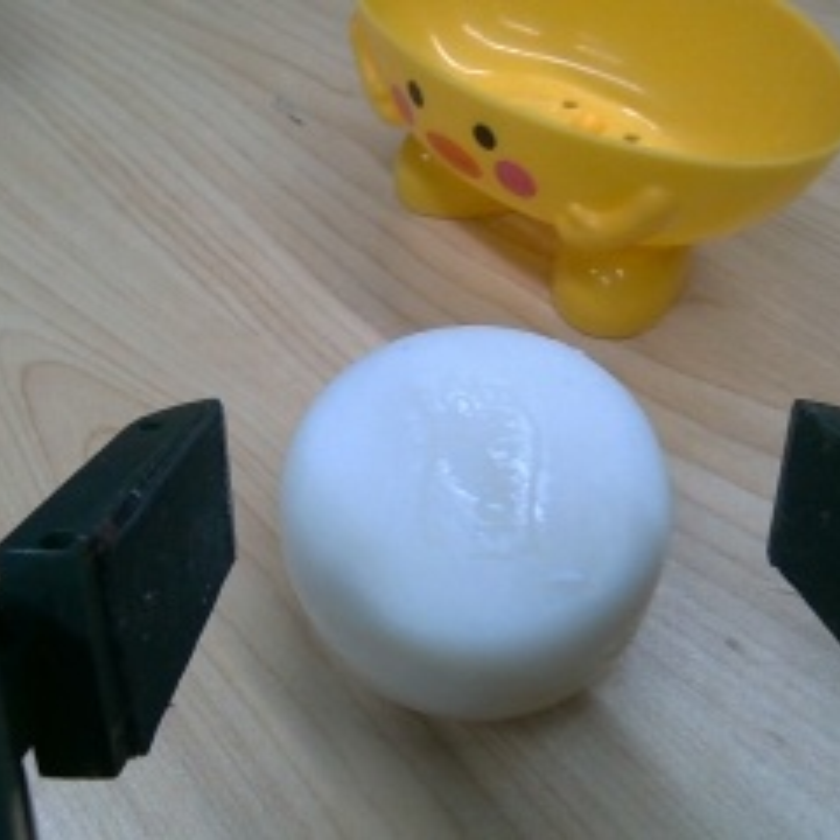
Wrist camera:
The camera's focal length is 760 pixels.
Which way should the camera pan to bring the yellow duck-faced dish located at (610, 106) to the middle of the frame: left or right? Answer: right
If a crop mistakenly cut the part of the yellow duck-faced dish located at (610, 106) out of the photo, which half was kept, right or left? Answer: left
